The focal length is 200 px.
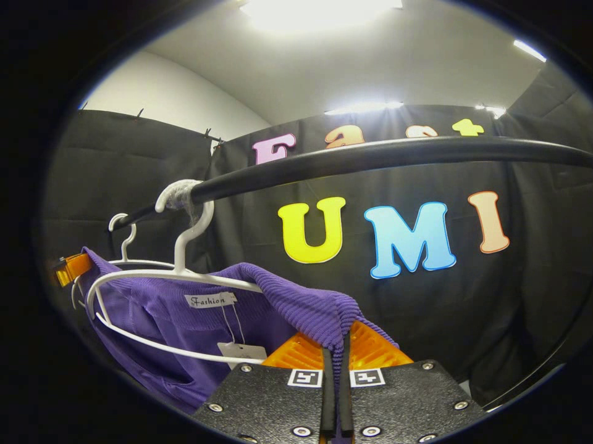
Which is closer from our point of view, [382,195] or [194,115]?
[382,195]

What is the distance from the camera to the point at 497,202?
541 mm

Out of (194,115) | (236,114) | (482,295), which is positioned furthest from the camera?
(236,114)

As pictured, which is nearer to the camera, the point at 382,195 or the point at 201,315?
the point at 201,315

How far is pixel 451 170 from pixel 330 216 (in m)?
0.632

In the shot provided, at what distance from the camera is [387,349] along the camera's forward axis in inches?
2.97

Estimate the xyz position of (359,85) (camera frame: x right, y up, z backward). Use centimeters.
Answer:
(65.9, 195.6, -182.8)

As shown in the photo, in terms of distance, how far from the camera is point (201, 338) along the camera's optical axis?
0.499 feet

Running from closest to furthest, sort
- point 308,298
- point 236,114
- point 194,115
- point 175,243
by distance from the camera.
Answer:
point 308,298 < point 175,243 < point 194,115 < point 236,114

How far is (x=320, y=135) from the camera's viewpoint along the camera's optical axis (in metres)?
0.999

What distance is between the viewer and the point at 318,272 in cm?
81.5

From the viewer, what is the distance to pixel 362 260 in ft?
2.455

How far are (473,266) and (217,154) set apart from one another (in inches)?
64.78

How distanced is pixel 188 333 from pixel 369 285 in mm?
700

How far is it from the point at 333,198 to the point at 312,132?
486 millimetres

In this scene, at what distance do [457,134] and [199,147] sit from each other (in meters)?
1.596

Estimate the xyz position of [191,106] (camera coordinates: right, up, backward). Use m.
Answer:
(-0.989, 1.127, -1.283)

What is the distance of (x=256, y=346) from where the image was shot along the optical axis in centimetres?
14.4

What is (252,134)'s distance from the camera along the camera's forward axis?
1.191m

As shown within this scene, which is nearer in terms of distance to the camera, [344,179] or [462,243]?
[462,243]

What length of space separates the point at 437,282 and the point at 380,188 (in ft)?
1.713

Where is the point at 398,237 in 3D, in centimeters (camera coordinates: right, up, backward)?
(39.5, -6.9, -69.2)

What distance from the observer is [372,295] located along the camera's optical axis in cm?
68.7
